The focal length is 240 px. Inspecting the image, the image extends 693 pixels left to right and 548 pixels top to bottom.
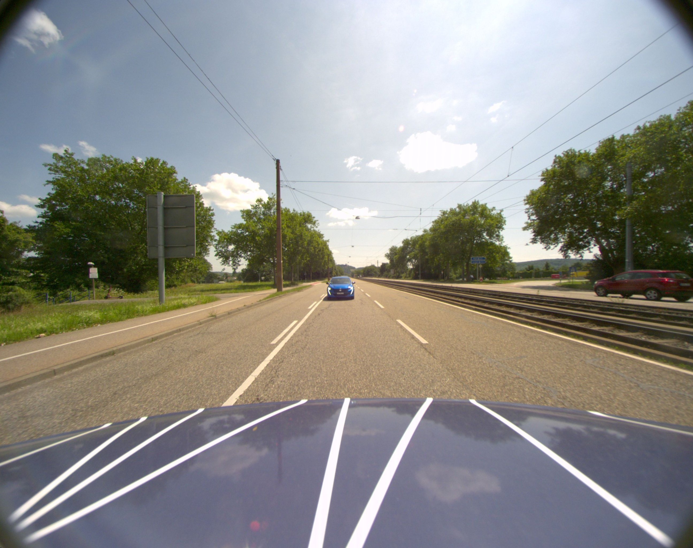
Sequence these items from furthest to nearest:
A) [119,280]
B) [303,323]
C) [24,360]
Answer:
[119,280], [303,323], [24,360]

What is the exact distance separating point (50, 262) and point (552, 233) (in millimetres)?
65345

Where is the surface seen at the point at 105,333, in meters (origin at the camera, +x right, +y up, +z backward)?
(-7.33, -1.72, -7.35)

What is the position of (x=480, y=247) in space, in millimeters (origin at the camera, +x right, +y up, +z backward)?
(25178, 5438, -46198)

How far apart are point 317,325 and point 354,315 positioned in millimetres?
2333

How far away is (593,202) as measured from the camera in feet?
93.1

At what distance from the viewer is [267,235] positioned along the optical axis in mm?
30318

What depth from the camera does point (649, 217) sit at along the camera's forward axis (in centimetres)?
1976

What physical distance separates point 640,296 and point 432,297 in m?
10.8

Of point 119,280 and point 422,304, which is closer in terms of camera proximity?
point 422,304

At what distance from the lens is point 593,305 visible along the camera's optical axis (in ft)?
37.3

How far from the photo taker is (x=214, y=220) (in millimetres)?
34385

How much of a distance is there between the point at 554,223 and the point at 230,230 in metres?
42.4

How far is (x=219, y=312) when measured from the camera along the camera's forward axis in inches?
430

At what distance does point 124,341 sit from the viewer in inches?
248

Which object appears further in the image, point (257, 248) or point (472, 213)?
point (472, 213)

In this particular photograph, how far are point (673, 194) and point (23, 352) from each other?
39662 mm

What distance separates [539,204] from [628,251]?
1051 centimetres

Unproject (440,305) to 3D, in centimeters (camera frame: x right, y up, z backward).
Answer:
(475, -148, -1246)

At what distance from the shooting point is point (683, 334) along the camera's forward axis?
6611 millimetres

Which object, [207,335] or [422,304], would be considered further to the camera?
[422,304]

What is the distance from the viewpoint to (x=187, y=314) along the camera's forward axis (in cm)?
1086

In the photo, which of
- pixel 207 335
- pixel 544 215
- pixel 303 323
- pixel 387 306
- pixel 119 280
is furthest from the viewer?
pixel 544 215
